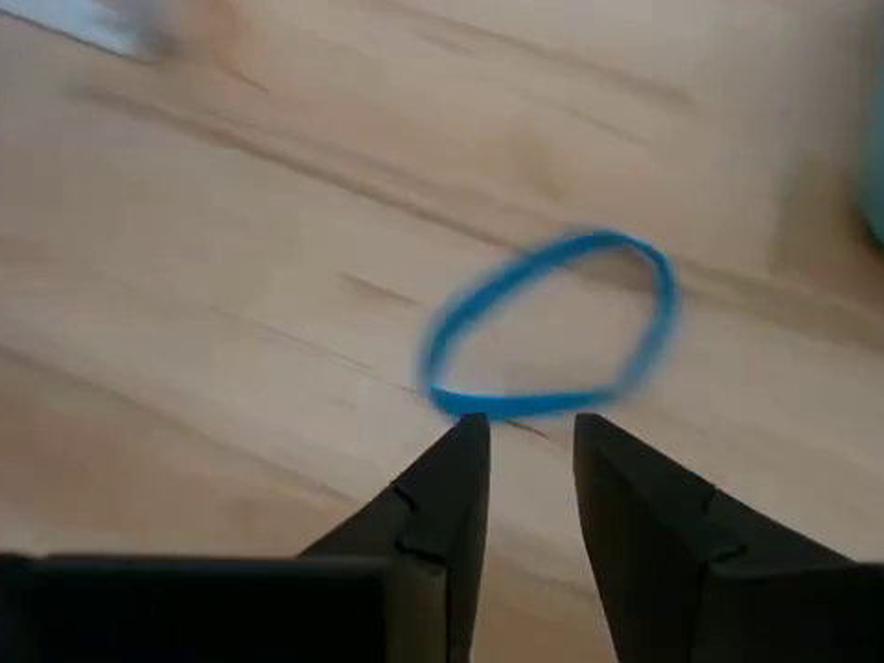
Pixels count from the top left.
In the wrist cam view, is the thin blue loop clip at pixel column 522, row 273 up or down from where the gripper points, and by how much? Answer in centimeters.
up 1.3 cm

